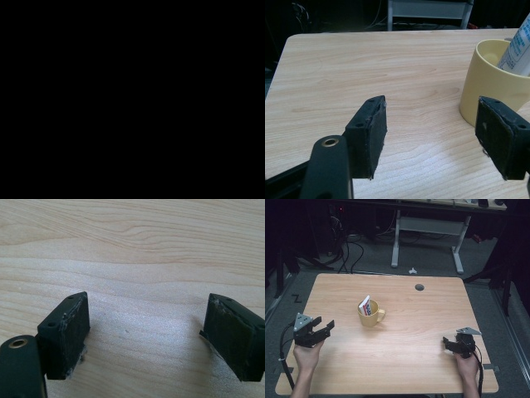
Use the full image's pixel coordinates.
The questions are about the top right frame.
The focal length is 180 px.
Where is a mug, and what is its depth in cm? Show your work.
Position in the image: (503, 87)
Edges: (467, 73), (528, 100)
Size in the image = sqrt((528 - 467)^2 + (100 - 73)^2) = 67 px
Real size ≈ 7.8 cm
Depth = focal length * real size / size in the image = 180 * 7.8 / 67 = 21.0 cm
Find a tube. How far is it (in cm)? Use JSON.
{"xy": [528, 39], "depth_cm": 16.7}
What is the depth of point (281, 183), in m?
0.060
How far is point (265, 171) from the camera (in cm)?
18.5
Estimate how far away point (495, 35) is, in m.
0.512
